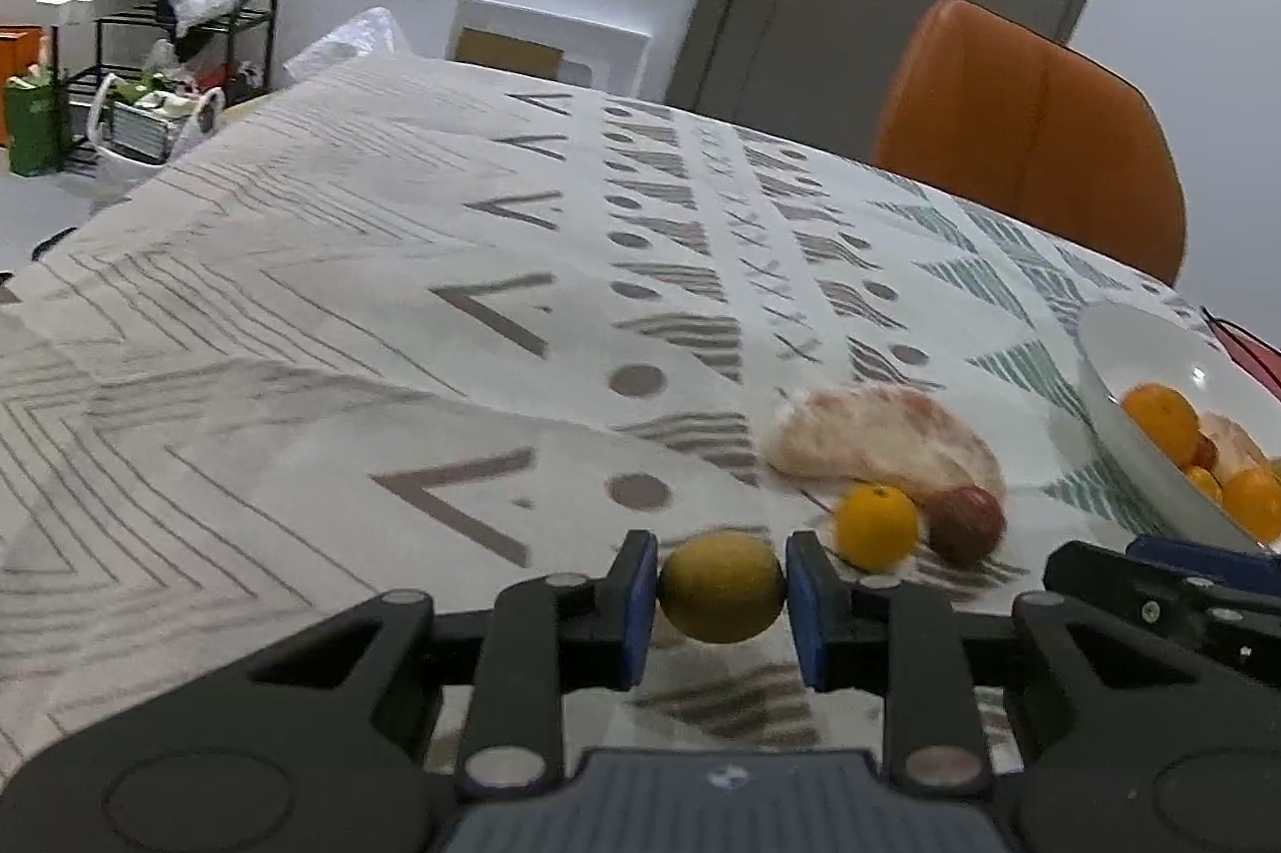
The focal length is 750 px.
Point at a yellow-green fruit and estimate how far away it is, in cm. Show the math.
Position in the image: (720, 584)
Edge pixels: (721, 529), (721, 645)
Size in the image = 645 − 529 = 116 px
Actual size ≈ 2.2 cm
Depth = focal length × actual size ÷ size in the image = 750 × 2.2 ÷ 116 = 14.2 cm
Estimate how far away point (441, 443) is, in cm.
19.6
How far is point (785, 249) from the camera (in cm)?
35.8
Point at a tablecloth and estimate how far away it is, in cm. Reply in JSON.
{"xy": [265, 346], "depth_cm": 19.8}
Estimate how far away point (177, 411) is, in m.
0.167
